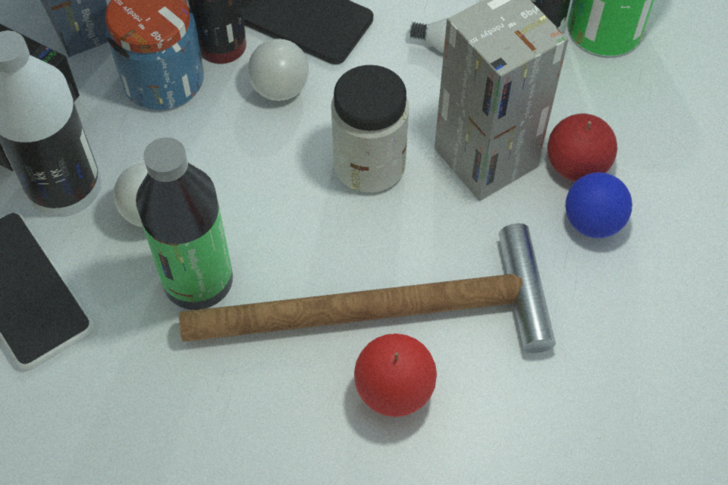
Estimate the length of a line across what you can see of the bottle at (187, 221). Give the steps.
True span ~ 5.9 cm
Endpoints: (146, 235), (220, 211)
Span in the image = sqrt((220 - 146)**2 + (235 - 211)**2) = 78 px
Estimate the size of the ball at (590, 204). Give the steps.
True span ~ 5.6 cm
Endpoints: (565, 204), (632, 204)
Span in the image = 632 - 565 = 67 px
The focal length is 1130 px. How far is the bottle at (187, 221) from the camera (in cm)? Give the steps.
Depth = focal length * true span / span in the image = 1130 * 5.9 / 78 = 85.5 cm
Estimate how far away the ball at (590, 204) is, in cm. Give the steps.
Depth = focal length * true span / span in the image = 1130 * 5.6 / 67 = 94.4 cm
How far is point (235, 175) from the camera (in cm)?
102.0
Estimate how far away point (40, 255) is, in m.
0.97
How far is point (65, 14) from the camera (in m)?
1.04
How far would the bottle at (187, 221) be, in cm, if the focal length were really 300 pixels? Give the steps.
Depth = focal length * true span / span in the image = 300 * 5.9 / 78 = 22.7 cm
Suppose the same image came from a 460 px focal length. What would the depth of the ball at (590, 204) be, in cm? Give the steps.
Depth = focal length * true span / span in the image = 460 * 5.6 / 67 = 38.4 cm
